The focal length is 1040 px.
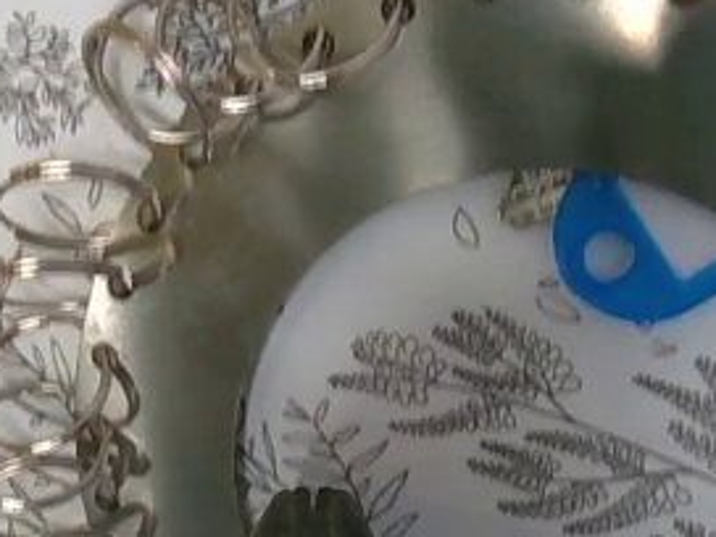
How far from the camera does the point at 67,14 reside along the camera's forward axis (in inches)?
5.95

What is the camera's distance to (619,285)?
132mm

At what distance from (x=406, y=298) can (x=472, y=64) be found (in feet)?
0.10

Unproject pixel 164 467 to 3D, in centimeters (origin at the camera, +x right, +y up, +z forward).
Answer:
(-3.0, -3.0, 15.5)

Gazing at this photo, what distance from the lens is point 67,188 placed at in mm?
155

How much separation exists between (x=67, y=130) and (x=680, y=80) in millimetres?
85

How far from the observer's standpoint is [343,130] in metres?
0.14

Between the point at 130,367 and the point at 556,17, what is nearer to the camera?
the point at 556,17

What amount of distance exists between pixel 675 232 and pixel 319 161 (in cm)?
4.7

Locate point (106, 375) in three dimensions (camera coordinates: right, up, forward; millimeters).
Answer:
(-38, -16, 156)

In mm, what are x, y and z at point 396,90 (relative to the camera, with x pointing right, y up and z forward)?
(5, 23, 136)

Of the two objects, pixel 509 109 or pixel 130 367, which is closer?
pixel 509 109

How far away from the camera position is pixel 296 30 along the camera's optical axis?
14.0 cm

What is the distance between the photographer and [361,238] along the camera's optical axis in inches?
5.65

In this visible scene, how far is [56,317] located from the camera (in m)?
0.16

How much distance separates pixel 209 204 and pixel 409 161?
0.095 feet

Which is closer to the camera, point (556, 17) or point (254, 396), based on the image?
point (556, 17)

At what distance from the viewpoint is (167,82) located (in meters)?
0.15

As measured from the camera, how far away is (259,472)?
6.00 inches

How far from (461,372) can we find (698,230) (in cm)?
3.6

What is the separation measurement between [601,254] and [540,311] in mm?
11
